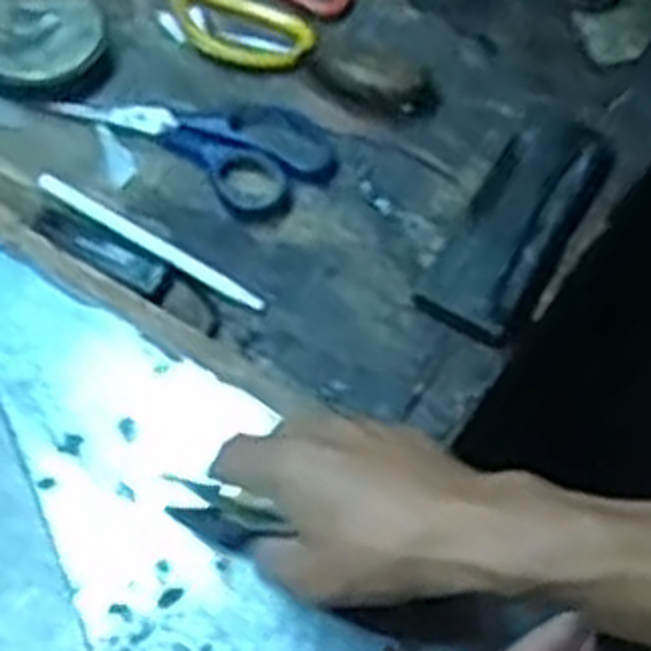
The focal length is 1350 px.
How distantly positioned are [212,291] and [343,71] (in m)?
0.163

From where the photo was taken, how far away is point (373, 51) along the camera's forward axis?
2.623 feet

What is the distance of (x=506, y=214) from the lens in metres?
0.732

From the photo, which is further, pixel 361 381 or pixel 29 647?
pixel 361 381

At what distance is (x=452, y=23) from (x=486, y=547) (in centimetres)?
42.0

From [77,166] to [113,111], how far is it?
0.138 feet

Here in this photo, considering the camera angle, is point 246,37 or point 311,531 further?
point 246,37

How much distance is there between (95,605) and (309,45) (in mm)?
356

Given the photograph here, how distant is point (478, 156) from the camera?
763mm

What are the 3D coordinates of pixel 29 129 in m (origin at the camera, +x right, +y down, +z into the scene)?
(-0.165, -0.109, 0.775)

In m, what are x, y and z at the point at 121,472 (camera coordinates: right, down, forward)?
(-0.094, 0.068, 0.634)

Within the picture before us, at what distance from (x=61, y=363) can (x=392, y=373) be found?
16.5cm

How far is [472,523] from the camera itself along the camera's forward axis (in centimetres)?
50.8

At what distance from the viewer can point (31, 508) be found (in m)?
0.628

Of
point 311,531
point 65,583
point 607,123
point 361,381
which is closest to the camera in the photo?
point 311,531

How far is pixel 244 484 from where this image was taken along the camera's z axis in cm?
57.7

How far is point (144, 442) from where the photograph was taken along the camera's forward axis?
641mm

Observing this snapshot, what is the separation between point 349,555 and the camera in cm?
53.3

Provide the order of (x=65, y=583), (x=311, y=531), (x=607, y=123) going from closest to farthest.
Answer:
(x=311, y=531), (x=65, y=583), (x=607, y=123)

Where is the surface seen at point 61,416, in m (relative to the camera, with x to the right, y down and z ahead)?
(-0.125, 0.043, 0.652)

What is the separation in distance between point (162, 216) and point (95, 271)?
0.170 feet

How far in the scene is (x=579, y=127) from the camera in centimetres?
77.3
